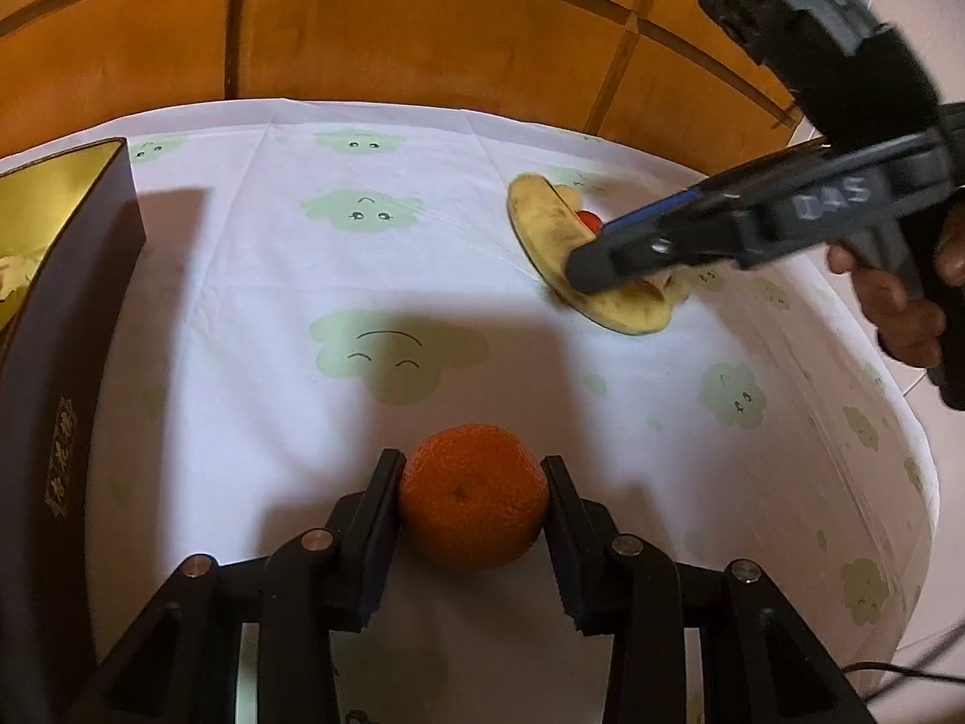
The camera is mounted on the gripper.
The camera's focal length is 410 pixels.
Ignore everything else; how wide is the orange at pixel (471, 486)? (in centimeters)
3.7 centimeters.
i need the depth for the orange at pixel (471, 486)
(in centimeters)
9.3 centimeters.
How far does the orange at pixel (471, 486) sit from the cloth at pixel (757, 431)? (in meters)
0.180 meters.
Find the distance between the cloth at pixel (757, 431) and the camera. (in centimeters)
18.2 centimeters.
